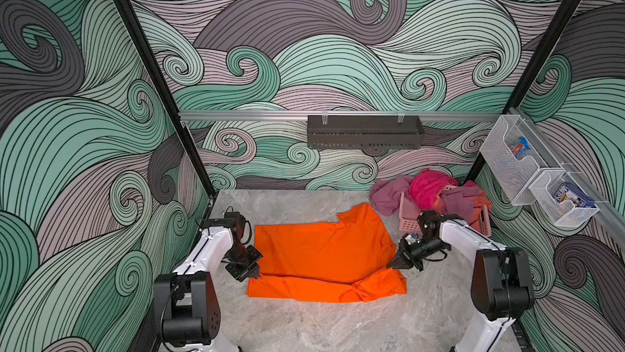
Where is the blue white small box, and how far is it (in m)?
(566, 191), 0.679 m
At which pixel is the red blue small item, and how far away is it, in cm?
(522, 144), 84.2 cm
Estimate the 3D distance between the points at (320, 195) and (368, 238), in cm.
31.8
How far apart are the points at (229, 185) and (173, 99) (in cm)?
42.9
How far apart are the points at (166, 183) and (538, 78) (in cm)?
128.4
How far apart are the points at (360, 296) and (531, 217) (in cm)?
62.1
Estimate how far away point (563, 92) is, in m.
0.755
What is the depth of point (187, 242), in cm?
108.2
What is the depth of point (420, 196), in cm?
110.4
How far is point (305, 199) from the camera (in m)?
1.211
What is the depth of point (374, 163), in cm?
117.3
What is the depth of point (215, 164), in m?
1.163
